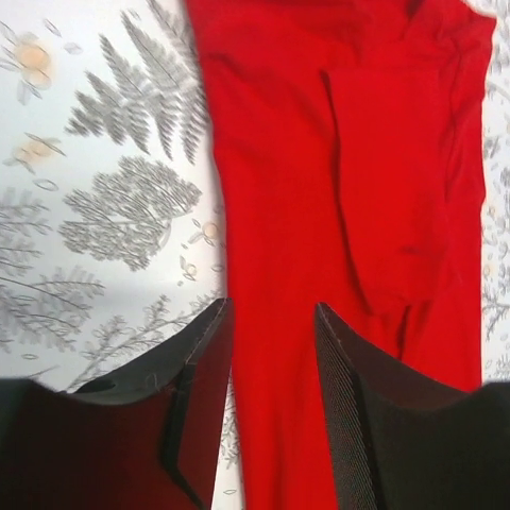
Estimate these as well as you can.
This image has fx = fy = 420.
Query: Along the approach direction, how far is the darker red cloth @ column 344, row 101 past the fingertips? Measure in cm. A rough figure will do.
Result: Around 17cm to go.
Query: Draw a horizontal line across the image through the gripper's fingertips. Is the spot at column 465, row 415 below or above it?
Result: The spot at column 465, row 415 appears below the gripper's fingertips in the image.
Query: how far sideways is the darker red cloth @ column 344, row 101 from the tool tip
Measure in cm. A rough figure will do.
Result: 5cm right, more or less.
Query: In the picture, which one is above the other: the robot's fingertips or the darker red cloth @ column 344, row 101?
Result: In the picture, the darker red cloth @ column 344, row 101 is above the robot's fingertips.
